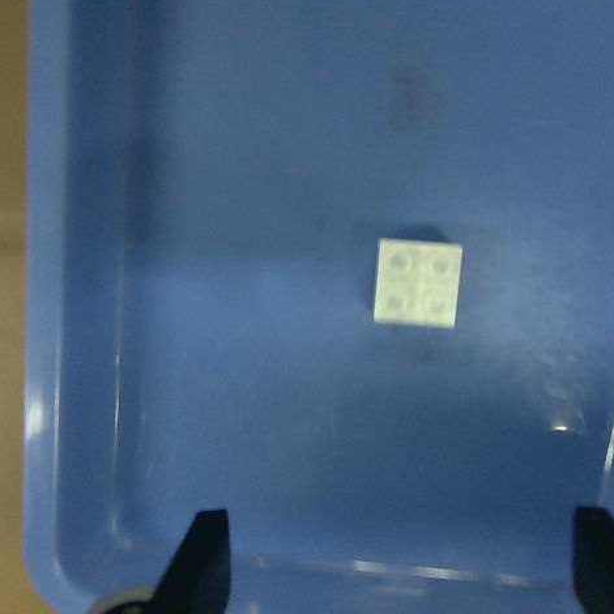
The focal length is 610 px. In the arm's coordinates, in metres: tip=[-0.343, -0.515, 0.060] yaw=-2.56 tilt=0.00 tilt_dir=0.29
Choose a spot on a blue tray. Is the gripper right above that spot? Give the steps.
Blue tray: pixel (233, 140)
Going straight down, the gripper lands at: (389, 418)
Error right in the picture ~ -0.057 m
Error up in the picture ~ 0.112 m
Picture right, in the arm's axes = (cos(yaw), sin(yaw)) = (cos(-2.56), sin(-2.56)) = (-0.836, -0.549)
Picture up, in the arm's axes = (-sin(yaw), cos(yaw)) = (0.549, -0.836)
Move = error right * picture right + error up * picture up = -0.057 * (-0.836, -0.549) + 0.112 * (0.549, -0.836) = (0.109, -0.062) m
New position = tip + move = (-0.343, -0.515) + (0.109, -0.062) = (-0.234, -0.577) m
Distance to move = sqrt(0.109**2 + (-0.062)**2) = 0.125 m
Lined up (within 0.02 m)? 0.125 >= 0.02, so no
